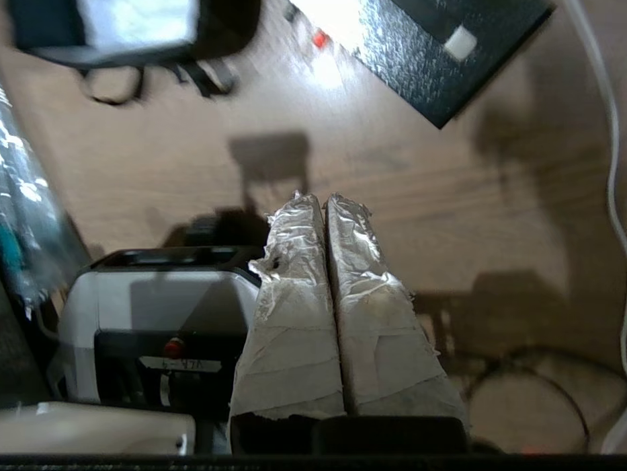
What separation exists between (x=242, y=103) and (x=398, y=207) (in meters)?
0.314

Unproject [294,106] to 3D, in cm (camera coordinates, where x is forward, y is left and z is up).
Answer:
(70.9, 3.2, 21.0)

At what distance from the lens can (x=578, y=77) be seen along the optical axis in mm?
615

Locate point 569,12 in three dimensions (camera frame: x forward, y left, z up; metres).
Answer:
(0.593, -0.338, 0.296)

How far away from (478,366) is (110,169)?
78.7 cm

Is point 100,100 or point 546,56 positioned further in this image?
point 100,100

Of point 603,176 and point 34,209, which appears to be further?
point 34,209

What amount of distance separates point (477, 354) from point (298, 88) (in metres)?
0.561

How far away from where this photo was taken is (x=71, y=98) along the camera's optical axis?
31.12 inches

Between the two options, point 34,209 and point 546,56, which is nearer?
point 546,56

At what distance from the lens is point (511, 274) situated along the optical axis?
0.728m

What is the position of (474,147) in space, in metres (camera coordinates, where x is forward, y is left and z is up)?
(0.672, -0.242, 0.133)

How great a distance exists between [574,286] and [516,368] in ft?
0.601

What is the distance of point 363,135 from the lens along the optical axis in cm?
70.2

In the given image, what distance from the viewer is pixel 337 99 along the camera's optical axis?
2.267 feet

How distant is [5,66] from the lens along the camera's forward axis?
79.1cm

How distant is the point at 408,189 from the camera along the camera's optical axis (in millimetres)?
715

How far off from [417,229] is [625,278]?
31.9 centimetres

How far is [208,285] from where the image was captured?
556 millimetres

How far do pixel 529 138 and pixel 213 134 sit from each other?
1.653ft

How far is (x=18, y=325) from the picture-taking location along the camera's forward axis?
863mm
